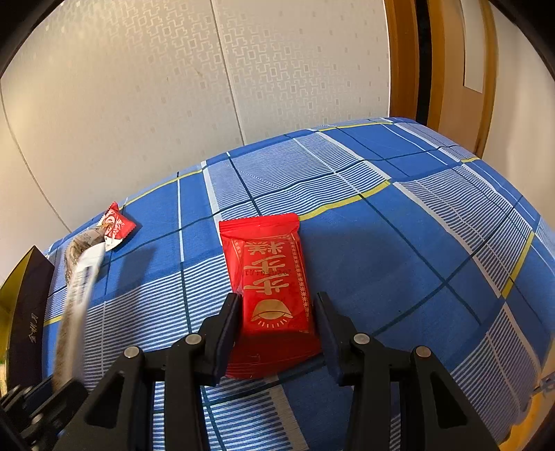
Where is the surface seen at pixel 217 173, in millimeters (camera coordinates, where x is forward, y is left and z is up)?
(251, 73, 84)

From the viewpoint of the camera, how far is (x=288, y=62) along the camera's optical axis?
0.259m

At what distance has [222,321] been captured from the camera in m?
0.088

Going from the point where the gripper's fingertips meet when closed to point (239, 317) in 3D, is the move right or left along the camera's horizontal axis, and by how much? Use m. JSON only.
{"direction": "left", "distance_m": 0.020}

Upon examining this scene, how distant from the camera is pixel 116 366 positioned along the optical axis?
51 mm

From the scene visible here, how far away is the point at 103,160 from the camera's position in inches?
9.50

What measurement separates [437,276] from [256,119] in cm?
33.6

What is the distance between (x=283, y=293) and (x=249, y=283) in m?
0.020

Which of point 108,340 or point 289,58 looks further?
point 289,58

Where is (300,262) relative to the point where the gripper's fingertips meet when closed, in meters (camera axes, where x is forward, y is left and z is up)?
(0.002, -0.014, 0.023)

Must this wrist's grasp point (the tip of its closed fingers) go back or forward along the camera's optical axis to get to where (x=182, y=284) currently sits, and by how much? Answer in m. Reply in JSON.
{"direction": "forward", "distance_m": 0.021}

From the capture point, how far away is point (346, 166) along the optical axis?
0.720 ft

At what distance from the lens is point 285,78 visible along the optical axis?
0.279 metres

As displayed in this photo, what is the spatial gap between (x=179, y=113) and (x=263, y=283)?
11.52 inches

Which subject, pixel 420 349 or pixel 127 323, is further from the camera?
pixel 127 323

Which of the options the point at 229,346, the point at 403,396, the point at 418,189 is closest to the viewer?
the point at 403,396

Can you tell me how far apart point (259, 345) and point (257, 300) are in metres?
0.024

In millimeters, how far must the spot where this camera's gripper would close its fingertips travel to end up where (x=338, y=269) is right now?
45

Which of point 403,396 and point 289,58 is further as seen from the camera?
point 289,58

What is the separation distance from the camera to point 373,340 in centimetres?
7.4

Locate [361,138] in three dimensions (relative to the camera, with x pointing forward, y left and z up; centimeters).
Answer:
(26.4, -12.3, 14.7)

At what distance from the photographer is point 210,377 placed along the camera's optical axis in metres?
0.062

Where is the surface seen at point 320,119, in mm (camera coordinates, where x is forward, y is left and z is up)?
(355, -85, 234)

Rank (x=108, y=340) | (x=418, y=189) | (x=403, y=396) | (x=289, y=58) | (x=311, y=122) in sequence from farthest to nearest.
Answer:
(x=311, y=122) > (x=289, y=58) > (x=418, y=189) > (x=108, y=340) > (x=403, y=396)

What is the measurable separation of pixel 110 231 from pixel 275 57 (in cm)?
34.5

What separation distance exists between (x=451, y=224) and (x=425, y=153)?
0.155 m

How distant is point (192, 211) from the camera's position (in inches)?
8.18
